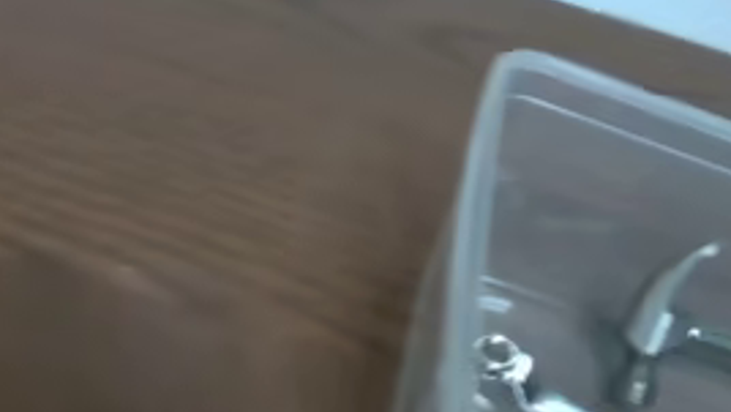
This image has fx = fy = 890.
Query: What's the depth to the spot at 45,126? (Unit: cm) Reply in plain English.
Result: From the viewpoint of this photo, the spot at 45,126 is 36.3 cm away.
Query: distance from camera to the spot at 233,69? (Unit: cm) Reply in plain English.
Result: The camera is separated from the spot at 233,69 by 43.5 cm.
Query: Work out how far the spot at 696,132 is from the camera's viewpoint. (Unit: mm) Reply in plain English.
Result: From the lens, the spot at 696,132 is about 312 mm away.
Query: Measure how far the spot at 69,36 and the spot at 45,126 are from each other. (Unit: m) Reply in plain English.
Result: Measured in 3D, the distance from the spot at 69,36 to the spot at 45,126 is 0.071 m.
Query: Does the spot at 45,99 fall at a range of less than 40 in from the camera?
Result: yes
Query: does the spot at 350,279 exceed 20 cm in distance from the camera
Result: yes
